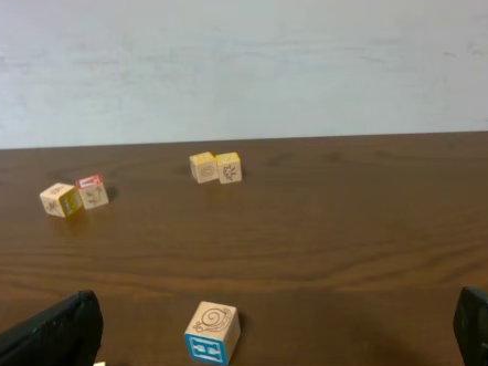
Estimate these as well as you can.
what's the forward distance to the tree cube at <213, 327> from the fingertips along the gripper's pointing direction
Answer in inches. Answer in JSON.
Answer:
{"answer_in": 4.7}
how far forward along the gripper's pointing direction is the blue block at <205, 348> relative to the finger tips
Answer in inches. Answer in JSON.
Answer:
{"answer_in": 4.5}
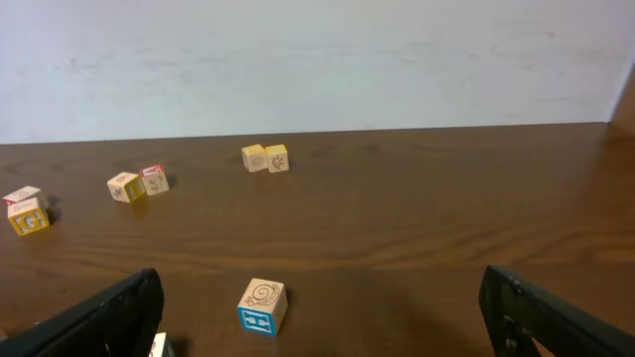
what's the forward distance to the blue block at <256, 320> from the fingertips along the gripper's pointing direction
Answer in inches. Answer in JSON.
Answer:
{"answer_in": 4.5}
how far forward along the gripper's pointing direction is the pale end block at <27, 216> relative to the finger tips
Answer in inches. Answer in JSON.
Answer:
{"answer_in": 9.9}
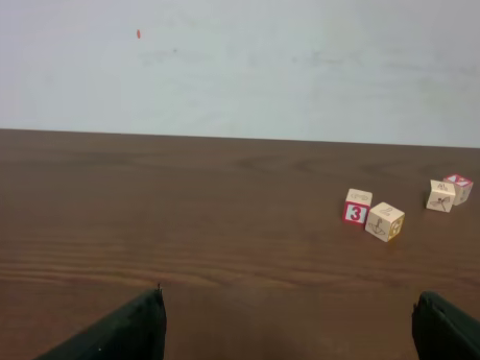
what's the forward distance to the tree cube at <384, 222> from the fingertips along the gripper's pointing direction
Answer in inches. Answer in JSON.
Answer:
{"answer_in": 10.0}
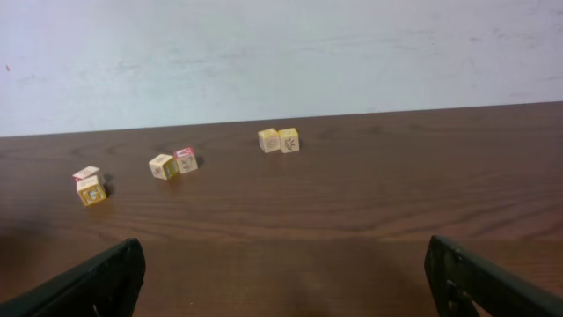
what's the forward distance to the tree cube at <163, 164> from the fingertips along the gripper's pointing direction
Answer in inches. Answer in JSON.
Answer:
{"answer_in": 12.8}
